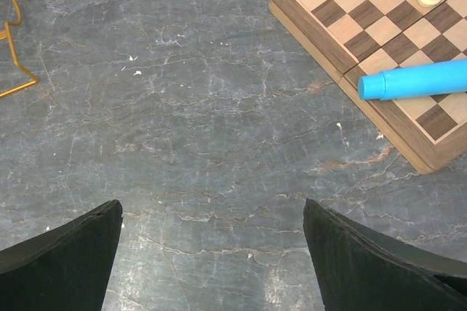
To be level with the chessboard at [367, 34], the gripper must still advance 27.1 centimetres.
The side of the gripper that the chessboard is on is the right.
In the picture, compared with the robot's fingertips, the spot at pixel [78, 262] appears lower.
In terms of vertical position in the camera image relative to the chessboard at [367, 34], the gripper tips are further down.
